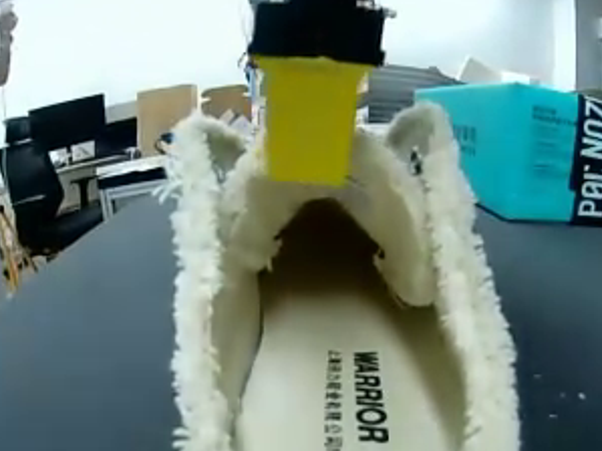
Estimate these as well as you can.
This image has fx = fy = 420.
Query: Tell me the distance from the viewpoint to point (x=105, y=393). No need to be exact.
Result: That's 0.16 m.
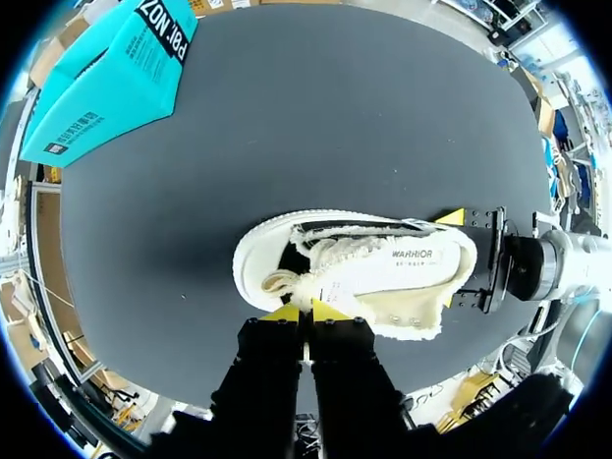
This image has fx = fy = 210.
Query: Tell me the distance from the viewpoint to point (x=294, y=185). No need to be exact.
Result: That's 0.21 m.
